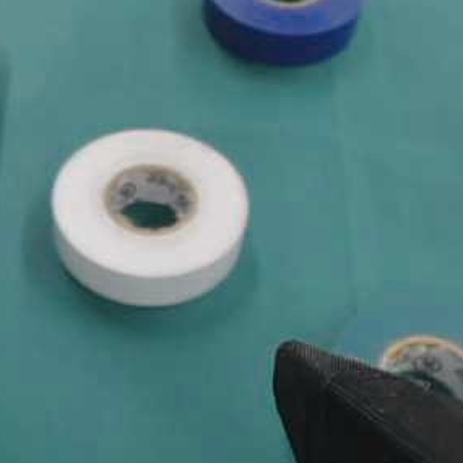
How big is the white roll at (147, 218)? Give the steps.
Physical span ≈ 7.4 cm
Endpoints: (54, 218), (247, 218)
Span in the image = 247 - 54 = 193 px
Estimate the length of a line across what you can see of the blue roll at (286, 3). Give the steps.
Physical span ≈ 7.1 cm
Endpoints: (205, 3), (361, 3)
Span in the image = 361 - 205 = 156 px
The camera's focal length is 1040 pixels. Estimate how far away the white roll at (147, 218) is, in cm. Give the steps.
Depth = focal length · physical span / span in the image = 1040 · 7.4 / 193 = 39.9 cm
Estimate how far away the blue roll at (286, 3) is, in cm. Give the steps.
Depth = focal length · physical span / span in the image = 1040 · 7.1 / 156 = 47.3 cm
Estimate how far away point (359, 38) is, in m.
0.49
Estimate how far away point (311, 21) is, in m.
0.47
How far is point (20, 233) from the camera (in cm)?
41.5
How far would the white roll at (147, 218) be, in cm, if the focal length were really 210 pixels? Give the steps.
Depth = focal length · physical span / span in the image = 210 · 7.4 / 193 = 8.1 cm
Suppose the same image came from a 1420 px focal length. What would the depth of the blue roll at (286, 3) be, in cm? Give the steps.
Depth = focal length · physical span / span in the image = 1420 · 7.1 / 156 = 64.6 cm
